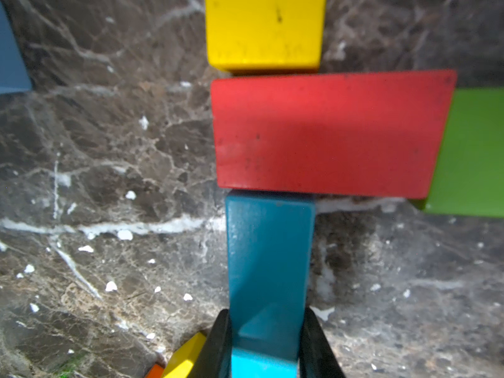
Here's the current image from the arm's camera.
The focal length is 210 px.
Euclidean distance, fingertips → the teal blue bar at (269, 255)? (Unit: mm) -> Approximately 42 millimeters.
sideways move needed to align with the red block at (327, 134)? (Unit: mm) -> 16 millimeters right.
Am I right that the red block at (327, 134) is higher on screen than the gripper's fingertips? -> Yep.
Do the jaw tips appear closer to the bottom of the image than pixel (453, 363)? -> Nope.
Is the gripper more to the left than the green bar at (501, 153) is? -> Yep.
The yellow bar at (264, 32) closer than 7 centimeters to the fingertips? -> Nope.
